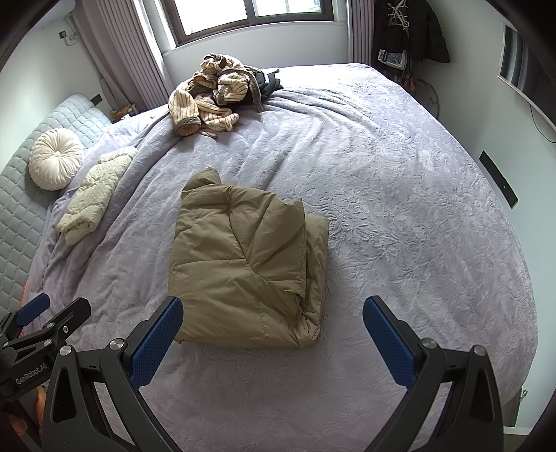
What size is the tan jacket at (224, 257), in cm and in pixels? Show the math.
Actual size ≈ 28.4 cm
Edge pixels: (170, 253), (326, 265)
Apparent size = √((326 - 170)² + (265 - 253)²) = 156 px
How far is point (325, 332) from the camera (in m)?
0.33
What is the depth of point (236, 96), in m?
0.73
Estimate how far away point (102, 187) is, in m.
0.59
